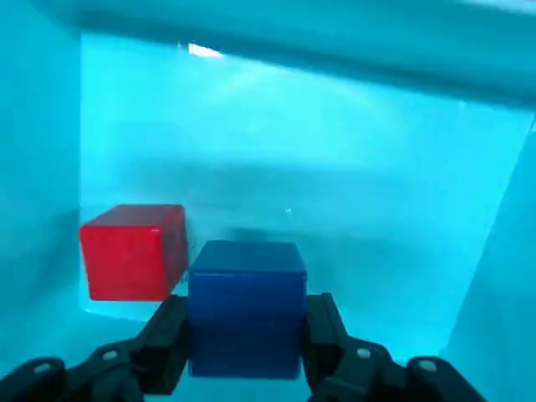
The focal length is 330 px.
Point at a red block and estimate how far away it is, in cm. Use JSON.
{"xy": [136, 252], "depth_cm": 18.6}
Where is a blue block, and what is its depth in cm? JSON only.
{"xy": [246, 310], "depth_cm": 12.0}
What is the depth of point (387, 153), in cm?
22.1
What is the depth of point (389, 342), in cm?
26.5
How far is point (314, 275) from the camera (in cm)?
24.7
